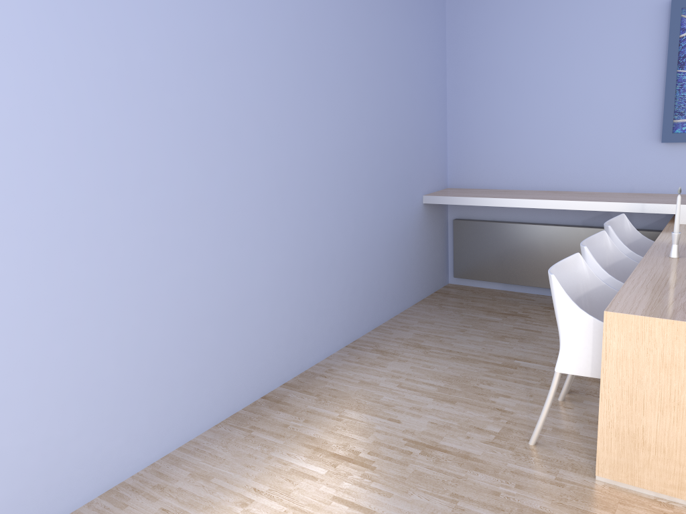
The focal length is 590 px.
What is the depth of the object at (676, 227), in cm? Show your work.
Opposite edges: (681, 188), (674, 258)
Actual size ≈ 34.0 cm
Apparent size = √((681 - 674)² + (258 - 188)²) = 70 px
Distance = focal length · actual size / apparent size = 590 · 34.0 / 70 = 286.6 cm
